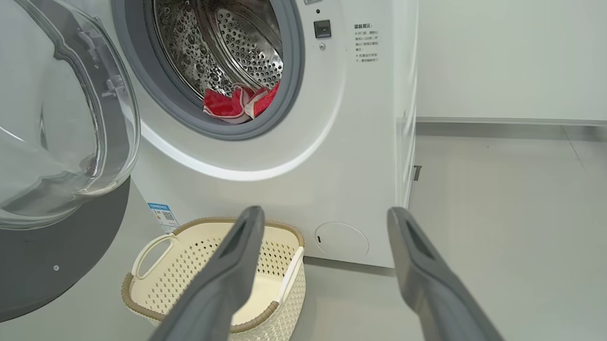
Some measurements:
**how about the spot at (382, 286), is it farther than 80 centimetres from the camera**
no

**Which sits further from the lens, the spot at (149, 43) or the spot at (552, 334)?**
the spot at (149, 43)

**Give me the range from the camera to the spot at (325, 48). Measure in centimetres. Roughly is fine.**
39 centimetres

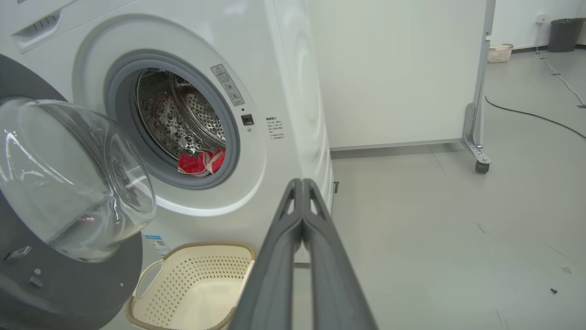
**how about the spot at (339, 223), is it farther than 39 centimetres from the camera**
yes

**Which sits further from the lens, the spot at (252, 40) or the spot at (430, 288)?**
the spot at (430, 288)

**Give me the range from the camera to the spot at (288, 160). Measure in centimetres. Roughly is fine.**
43 centimetres

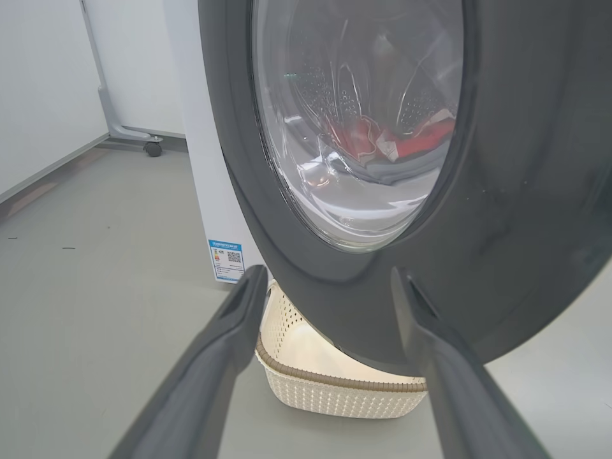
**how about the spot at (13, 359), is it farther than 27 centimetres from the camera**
yes

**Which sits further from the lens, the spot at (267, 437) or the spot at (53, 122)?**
the spot at (53, 122)

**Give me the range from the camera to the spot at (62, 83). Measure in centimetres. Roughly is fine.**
79 centimetres

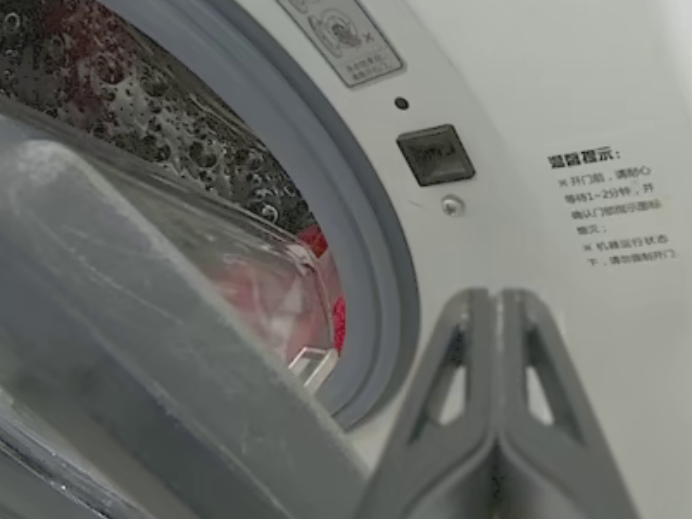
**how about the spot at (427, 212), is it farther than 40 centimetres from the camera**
no

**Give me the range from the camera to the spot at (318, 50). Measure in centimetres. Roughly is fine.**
23 centimetres

